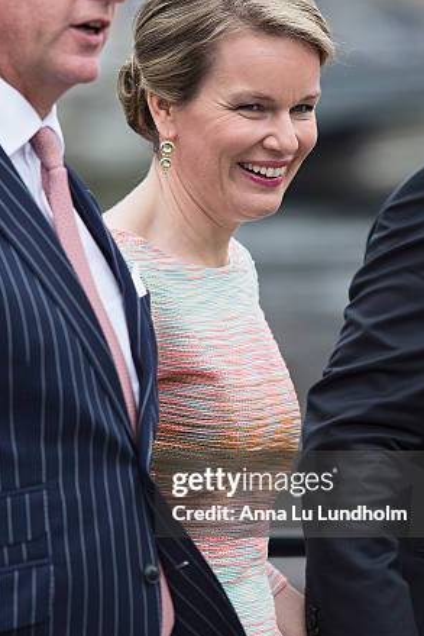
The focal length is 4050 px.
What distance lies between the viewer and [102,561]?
4.34m

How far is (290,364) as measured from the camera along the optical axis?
1825 centimetres

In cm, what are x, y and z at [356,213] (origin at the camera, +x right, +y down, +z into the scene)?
(94, -68, 2636)

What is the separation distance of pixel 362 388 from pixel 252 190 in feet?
1.74

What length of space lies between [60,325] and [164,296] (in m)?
1.24

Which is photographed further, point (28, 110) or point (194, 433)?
point (194, 433)

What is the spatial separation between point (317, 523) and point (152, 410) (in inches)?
24.0

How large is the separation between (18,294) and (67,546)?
28 centimetres

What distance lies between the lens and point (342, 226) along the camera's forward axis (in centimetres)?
2585

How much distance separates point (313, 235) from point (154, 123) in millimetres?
19562

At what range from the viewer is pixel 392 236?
525 cm

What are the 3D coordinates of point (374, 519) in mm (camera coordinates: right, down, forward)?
(205, 255, 5127)

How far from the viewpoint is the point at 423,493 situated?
5228 mm

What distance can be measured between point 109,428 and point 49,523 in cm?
15

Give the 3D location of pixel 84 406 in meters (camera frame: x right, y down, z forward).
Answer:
(-0.13, 0.09, 4.29)

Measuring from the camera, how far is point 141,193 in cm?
578

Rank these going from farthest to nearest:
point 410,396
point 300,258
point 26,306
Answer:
point 300,258
point 410,396
point 26,306

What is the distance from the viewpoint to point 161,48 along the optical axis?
5644 mm

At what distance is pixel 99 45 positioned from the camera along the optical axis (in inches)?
175

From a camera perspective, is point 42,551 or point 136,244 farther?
point 136,244

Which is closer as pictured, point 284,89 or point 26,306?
point 26,306

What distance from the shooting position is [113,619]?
440 centimetres

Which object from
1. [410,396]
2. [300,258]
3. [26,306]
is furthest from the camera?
[300,258]
